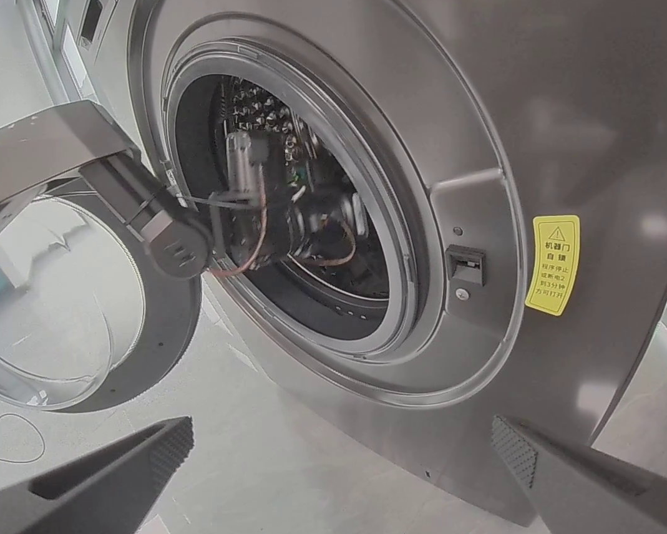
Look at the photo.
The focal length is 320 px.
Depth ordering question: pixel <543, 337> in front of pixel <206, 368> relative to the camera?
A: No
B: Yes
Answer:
B: Yes
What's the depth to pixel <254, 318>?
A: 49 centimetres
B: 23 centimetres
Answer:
A: 49 centimetres
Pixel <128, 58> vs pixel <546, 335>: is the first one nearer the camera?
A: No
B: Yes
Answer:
A: No
